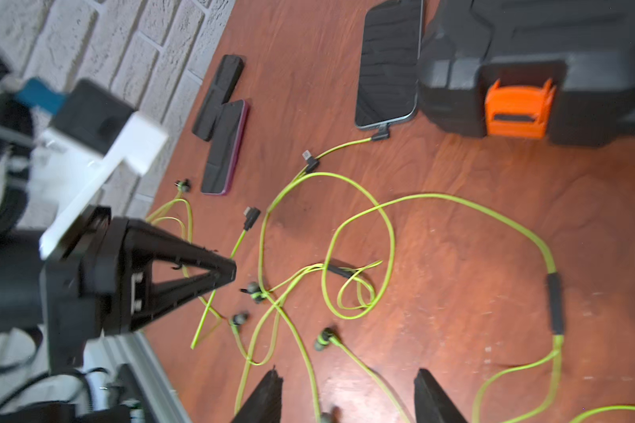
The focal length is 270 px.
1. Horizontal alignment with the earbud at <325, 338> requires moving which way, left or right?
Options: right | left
left
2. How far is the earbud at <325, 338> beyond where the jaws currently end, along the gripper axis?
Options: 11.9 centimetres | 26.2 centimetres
11.9 centimetres
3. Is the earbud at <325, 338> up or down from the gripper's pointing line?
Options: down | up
down
